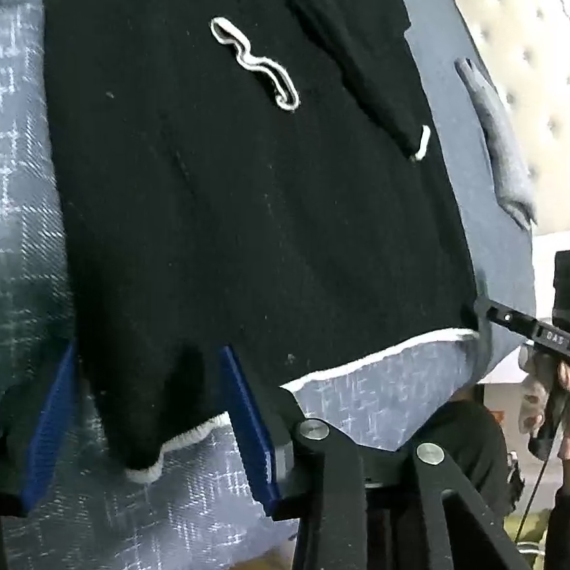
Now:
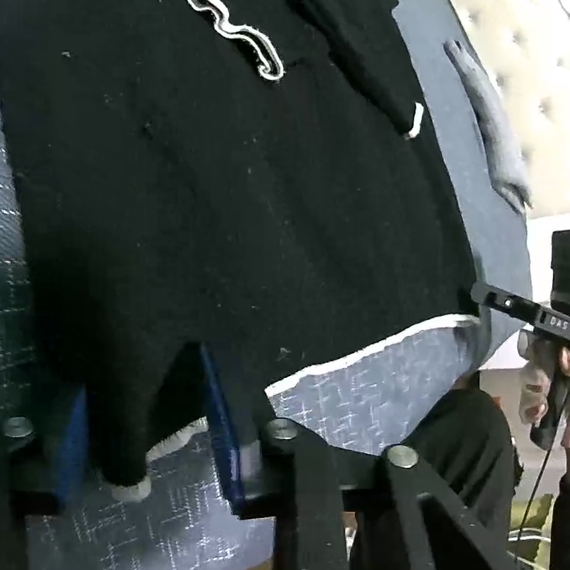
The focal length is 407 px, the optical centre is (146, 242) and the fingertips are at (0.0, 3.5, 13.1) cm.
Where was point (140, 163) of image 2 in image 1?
[172, 193]
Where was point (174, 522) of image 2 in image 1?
[190, 508]
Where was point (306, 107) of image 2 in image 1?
[319, 135]
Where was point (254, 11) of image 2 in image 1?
[273, 41]
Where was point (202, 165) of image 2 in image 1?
[226, 192]
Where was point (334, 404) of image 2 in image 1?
[335, 408]
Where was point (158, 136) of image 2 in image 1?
[187, 167]
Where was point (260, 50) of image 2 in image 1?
[278, 81]
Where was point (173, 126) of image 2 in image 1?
[201, 157]
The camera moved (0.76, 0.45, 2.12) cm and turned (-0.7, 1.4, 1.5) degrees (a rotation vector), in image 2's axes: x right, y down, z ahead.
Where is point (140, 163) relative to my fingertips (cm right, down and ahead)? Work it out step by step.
In image 1: (172, 193)
Lens distortion: small
Without the rotation = (172, 193) rotated by (0.7, -1.4, -1.5) degrees = (161, 187)
Disparity in y = 187 - 163 = 24 px
Pixels from centre = 187 - 242 = -55 px
Depth = (focal length * move down - pixels from centre * move ahead) / disparity = (407 * 0.45 - (-55) * 2.12) / 24 = (183.15 - (-116.6)) / 24 = 299.75 / 24 = 12.5 cm
Right of the camera = (x - centre x) * depth / focal length = (140 - 146) * 12.5 / 407 = -0.2 cm
Down from the camera = (y - centre y) * depth / focal length = (163 - 242) * 12.5 / 407 = -2.4 cm
Offset = (right, down, depth) - fingertips = (-0.2, -2.4, 12.5) - (0.0, 3.5, 13.1) = (-0.2, -5.9, -0.6) cm
If I closed now, would that point be between the fingertips? no
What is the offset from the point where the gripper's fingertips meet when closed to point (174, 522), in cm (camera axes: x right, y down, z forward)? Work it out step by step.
In image 1: (190, 508)
Lens distortion: too large to triangulate
Depth ≈ 12.1 cm
Right of the camera ≈ 1.0 cm
Down from the camera ≈ 10.1 cm
Offset = (right, down, depth) - fingertips = (1.0, 10.1, 12.1) - (0.0, 3.5, 13.1) = (1.0, 6.6, -1.0) cm
If I closed now, would that point be between the fingertips? no
